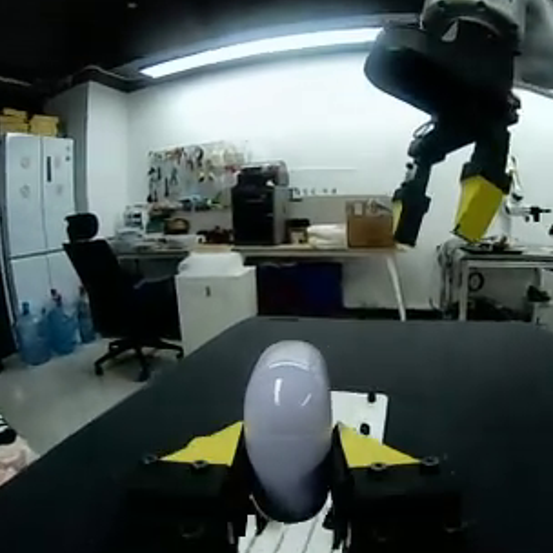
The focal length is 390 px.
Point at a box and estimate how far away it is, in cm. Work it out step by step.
Position in the image: (368, 215)
Edge pixels: (370, 201), (370, 246)
Size in the image = 246 - 201 = 45 px
Actual size ≈ 31.5 cm
Depth = focal length · actual size / size in the image = 390 · 31.5 / 45 = 273.0 cm
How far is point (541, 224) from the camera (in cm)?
255.2
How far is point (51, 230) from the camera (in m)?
2.934
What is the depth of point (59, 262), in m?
3.003
